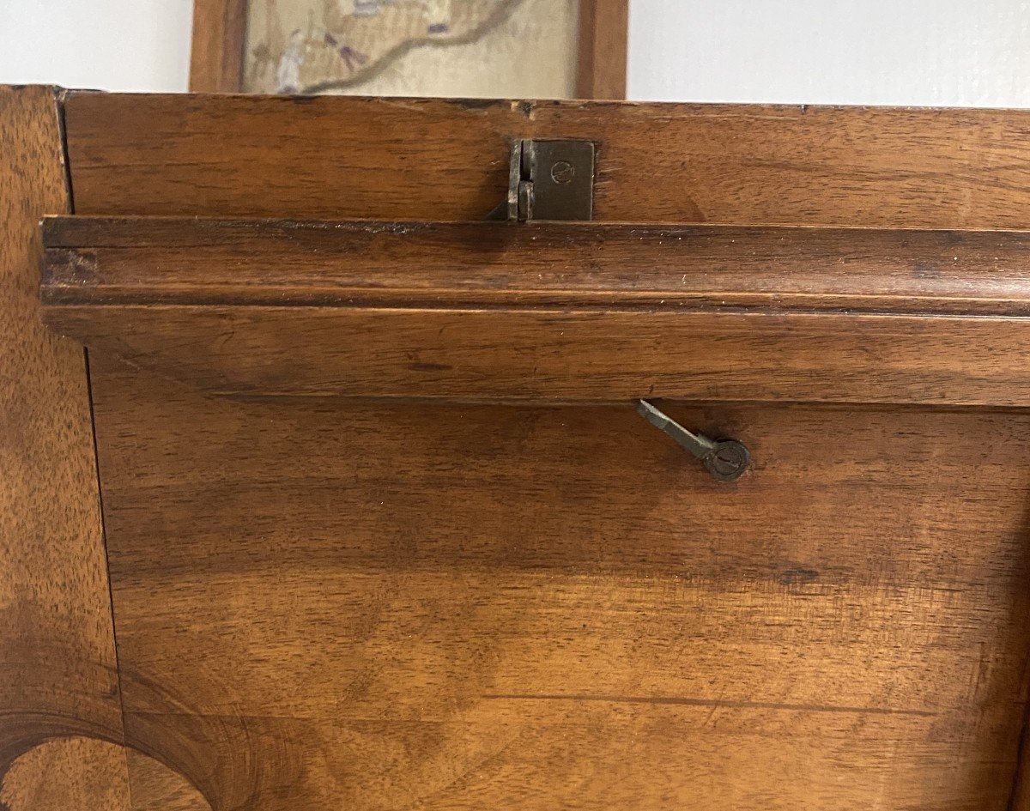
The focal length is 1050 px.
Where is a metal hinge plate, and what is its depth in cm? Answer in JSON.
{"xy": [551, 180], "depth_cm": 27.9}
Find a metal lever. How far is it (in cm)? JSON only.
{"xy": [701, 445], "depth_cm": 28.7}
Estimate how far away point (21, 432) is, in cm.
29.7
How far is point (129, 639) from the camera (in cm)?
31.2
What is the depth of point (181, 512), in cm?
30.4
